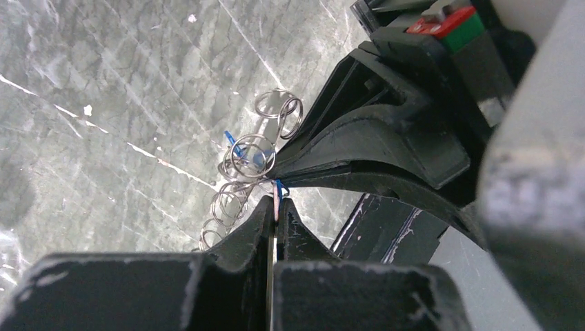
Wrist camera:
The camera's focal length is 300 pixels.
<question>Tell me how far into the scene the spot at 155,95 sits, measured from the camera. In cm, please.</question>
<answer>24.7 cm</answer>
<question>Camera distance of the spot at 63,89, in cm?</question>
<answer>23.0 cm</answer>
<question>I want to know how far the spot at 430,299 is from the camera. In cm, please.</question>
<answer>3.1 cm</answer>
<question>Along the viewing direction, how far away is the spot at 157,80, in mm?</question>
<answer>245 mm</answer>
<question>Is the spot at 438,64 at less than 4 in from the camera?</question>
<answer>yes</answer>
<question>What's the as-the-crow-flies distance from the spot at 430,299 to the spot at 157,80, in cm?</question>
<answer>26.2 cm</answer>
